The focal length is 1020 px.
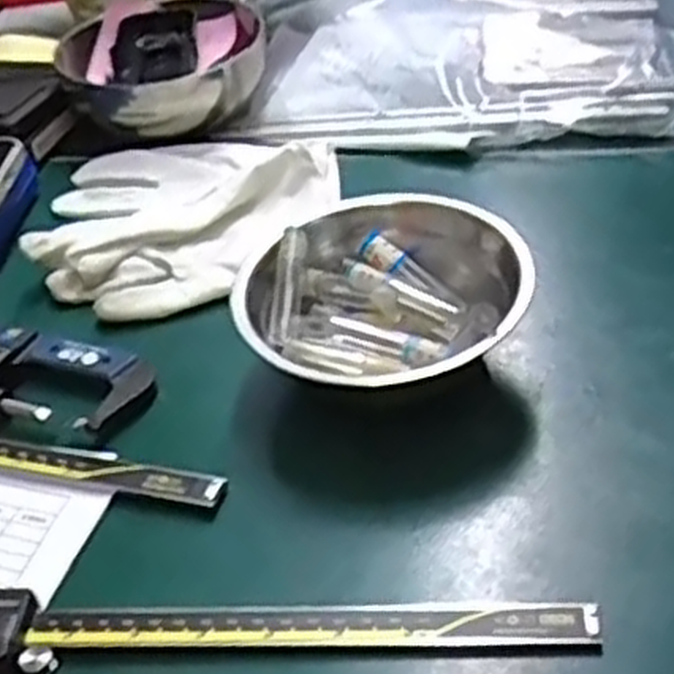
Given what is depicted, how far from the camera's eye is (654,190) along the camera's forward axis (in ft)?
1.79

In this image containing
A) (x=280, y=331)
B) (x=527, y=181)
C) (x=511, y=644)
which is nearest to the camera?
(x=511, y=644)

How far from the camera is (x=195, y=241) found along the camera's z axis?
57.1 centimetres

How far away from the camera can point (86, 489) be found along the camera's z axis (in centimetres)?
43.4

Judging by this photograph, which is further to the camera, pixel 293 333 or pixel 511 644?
pixel 293 333

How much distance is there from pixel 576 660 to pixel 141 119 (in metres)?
0.43

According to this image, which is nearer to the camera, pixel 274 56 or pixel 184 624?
pixel 184 624

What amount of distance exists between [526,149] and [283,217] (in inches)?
6.34

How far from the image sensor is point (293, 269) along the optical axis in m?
0.47

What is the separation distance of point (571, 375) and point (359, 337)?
0.320 ft

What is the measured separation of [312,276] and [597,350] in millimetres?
136

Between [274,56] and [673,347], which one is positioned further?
[274,56]

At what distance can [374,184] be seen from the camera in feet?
2.02

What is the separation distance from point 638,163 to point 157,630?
36.8 centimetres

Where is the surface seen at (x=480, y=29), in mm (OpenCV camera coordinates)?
(93, -200, 678)

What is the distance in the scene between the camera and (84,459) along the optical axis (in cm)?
44.6

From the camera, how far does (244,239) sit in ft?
1.81

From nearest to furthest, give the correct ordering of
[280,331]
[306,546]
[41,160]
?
[306,546], [280,331], [41,160]

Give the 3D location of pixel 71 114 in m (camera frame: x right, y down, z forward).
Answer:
(-0.170, -0.142, 0.664)

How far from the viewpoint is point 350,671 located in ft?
1.16

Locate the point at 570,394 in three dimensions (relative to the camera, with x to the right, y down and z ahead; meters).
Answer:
(0.104, 0.026, 0.454)

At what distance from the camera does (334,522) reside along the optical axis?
407 millimetres

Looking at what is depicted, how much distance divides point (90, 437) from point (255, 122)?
0.976 feet
